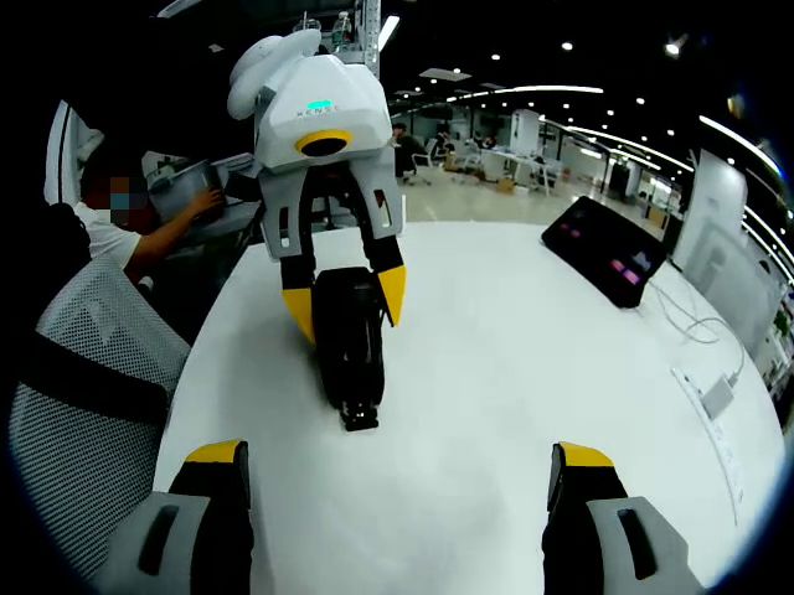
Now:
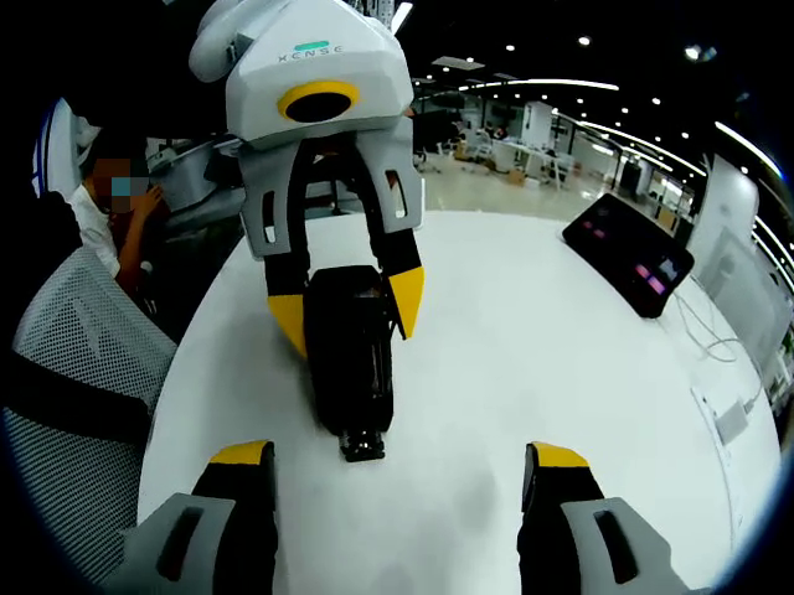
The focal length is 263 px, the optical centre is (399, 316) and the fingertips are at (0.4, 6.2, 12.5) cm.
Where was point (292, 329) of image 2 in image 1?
[302, 316]
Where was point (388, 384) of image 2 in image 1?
[379, 358]
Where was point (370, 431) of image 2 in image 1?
[366, 403]
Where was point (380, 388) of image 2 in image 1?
[372, 358]
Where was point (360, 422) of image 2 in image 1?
[357, 394]
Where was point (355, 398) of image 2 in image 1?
[353, 371]
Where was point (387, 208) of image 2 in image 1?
[376, 220]
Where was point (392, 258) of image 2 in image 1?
[380, 259]
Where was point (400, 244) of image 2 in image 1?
[386, 248]
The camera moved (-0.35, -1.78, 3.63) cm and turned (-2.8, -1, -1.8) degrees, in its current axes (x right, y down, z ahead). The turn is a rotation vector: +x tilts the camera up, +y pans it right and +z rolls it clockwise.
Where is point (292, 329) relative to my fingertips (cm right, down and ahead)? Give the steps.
In image 1: (302, 316)
Lens distortion: small
Without the rotation = (302, 316) rotated by (2.8, 1, 1.8) degrees = (307, 300)
Disparity in y = 300 - 329 = -29 px
Pixels from centre = 300 - 316 = -16 px
Depth = (focal length * move down - pixels from centre * move ahead) / disparity = (263 * (-1.78) - (-16) * 3.63) / (-29) = (-468.14 - (-58.08)) / (-29) = -410.06 / (-29) = 14.1 cm
Right of the camera ~ -6.1 cm
Down from the camera ~ 0.7 cm
From the fingertips = (right, down, depth) - fingertips = (-6.1, 0.7, 14.1) - (0.4, 6.2, 12.5) = (-6.5, -5.5, 1.6) cm
Between the fingers? no
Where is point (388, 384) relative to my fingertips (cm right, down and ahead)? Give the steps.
In image 1: (379, 358)
Lens distortion: small
Without the rotation = (379, 358) rotated by (2.8, 1, 1.8) degrees = (383, 344)
Disparity in y = 344 - 384 = -40 px
Pixels from centre = 344 - 316 = 28 px
Depth = (focal length * move down - pixels from centre * move ahead) / disparity = (263 * (-1.78) - 28 * 3.63) / (-40) = (-468.14 - 101.64) / (-40) = -569.78 / (-40) = 14.2 cm
Right of the camera = (x - centre x) * depth / focal length = (388 - 399) * 14.2 / 263 = -0.6 cm
Down from the camera = (y - centre y) * depth / focal length = (384 - 316) * 14.2 / 263 = 3.7 cm
From the fingertips = (right, down, depth) - fingertips = (-0.6, 3.7, 14.2) - (0.4, 6.2, 12.5) = (-1.0, -2.5, 1.7) cm
Between the fingers? no
